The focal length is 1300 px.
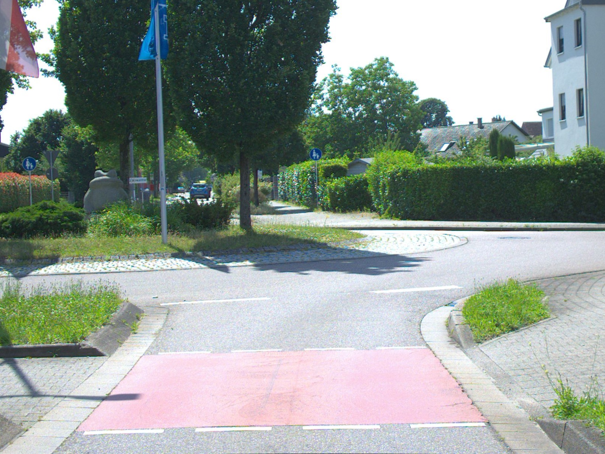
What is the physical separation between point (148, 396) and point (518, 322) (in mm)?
4739

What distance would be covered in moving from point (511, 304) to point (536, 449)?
6.68m

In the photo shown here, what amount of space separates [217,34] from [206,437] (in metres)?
19.9

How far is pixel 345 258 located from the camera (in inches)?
957

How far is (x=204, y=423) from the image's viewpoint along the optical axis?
879 cm

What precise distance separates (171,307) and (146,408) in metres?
7.96

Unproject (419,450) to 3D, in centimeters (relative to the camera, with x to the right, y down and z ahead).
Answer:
(70, 132, 774)

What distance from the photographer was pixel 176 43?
2731 centimetres

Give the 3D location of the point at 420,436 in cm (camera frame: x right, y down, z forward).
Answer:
(75, 132, 821)

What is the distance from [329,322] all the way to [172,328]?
71.7 inches

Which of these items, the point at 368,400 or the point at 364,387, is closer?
the point at 368,400

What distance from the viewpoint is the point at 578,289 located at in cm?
1724

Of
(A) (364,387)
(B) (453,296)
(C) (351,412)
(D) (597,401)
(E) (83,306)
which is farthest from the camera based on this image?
(B) (453,296)

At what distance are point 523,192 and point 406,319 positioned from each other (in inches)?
1162

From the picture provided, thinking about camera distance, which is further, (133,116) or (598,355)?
(133,116)

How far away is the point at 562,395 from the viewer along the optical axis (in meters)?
9.71

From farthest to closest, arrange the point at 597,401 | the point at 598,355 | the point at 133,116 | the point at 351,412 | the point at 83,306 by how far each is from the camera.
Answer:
the point at 133,116 → the point at 83,306 → the point at 598,355 → the point at 351,412 → the point at 597,401

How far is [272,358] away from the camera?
12.2 meters

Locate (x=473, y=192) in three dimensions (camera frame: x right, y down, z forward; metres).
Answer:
(6.02, -1.22, 45.52)

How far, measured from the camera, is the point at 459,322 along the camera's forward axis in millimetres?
15006

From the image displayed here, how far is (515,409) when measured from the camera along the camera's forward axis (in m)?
9.24

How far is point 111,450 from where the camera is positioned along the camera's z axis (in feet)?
26.0

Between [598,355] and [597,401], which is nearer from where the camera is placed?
[597,401]
